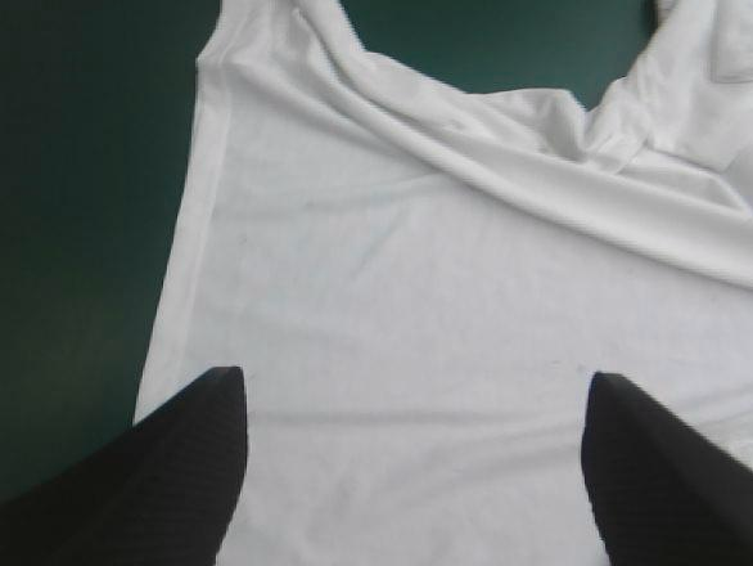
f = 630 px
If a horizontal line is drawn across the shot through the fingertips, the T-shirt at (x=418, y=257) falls above it.
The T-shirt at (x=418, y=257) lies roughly 292 mm from the fingertips.
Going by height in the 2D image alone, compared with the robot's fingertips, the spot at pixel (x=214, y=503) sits lower.
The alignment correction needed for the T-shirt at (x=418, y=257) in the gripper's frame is 3 mm to the right and 79 mm down.
